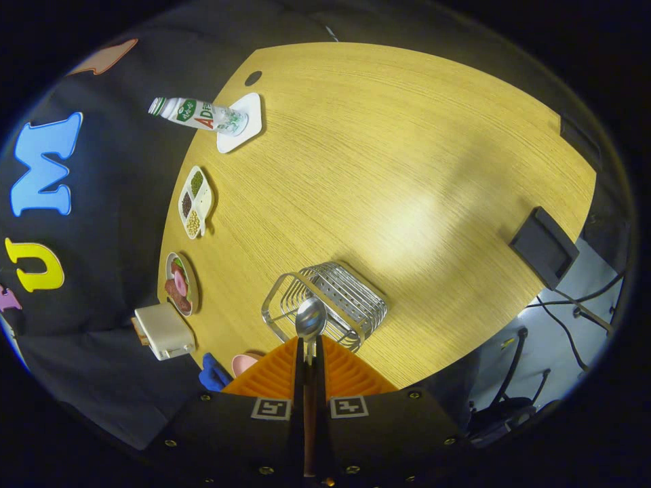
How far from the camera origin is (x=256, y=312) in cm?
37.1

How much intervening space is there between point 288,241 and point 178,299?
18.82 inches

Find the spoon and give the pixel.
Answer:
(311, 319)

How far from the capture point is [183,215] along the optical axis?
50.7 cm

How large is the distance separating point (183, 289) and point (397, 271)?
1.811 feet

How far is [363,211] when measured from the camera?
258mm

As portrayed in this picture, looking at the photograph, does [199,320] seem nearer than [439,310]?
No

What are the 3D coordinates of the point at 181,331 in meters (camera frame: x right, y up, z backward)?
(-0.445, -0.308, -0.534)

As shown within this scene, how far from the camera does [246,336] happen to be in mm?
399

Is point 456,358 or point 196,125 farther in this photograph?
point 196,125

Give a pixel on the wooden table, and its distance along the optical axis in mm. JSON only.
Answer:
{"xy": [400, 170], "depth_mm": 229}

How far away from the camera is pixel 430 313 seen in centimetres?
21.7

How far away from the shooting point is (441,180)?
205 mm

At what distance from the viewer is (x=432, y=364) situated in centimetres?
21.2

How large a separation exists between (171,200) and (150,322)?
47.0 cm

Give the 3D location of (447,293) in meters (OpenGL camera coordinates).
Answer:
(0.132, -0.059, -0.208)

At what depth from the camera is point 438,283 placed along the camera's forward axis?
8.40 inches

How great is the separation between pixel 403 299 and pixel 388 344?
73 mm

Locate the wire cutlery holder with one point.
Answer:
[339,297]

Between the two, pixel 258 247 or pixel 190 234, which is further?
pixel 190 234
